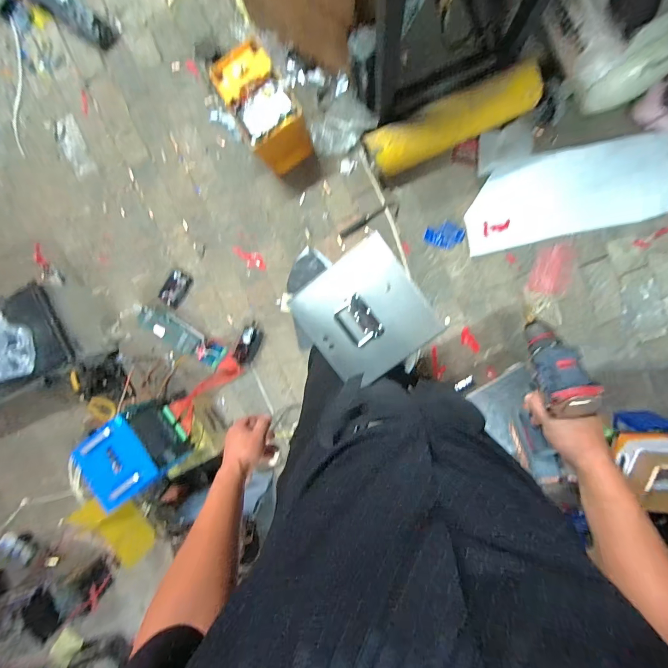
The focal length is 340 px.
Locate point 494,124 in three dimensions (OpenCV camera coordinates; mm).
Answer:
(572, -748, 1223)

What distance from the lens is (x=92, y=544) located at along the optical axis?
1.629 metres

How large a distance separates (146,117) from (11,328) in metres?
0.951

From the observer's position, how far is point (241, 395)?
59.10 inches

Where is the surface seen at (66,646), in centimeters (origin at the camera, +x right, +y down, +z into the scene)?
(-141.3, 164.6, 180.5)

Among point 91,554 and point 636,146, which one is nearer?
point 636,146

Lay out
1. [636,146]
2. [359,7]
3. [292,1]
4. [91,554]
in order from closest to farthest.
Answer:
[359,7] < [292,1] < [636,146] < [91,554]

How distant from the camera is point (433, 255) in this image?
1.346 m

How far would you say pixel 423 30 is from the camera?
4.131 ft

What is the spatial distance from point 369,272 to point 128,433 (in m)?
1.030

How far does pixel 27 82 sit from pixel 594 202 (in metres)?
2.247

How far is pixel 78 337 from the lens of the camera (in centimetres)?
134.3

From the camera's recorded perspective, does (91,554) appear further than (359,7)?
Yes

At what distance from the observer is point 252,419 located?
2.268 ft

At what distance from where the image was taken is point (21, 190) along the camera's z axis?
141.9 cm

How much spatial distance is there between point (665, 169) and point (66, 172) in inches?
89.70

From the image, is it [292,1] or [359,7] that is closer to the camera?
[359,7]

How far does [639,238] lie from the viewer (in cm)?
125.4

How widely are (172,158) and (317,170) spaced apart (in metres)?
0.604

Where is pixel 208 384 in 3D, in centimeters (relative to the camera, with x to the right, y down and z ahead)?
(-53.5, 21.2, 145.9)

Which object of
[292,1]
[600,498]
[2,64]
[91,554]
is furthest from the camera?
[91,554]

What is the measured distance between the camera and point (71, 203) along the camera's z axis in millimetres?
1422

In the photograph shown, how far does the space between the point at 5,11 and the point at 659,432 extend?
2803 mm
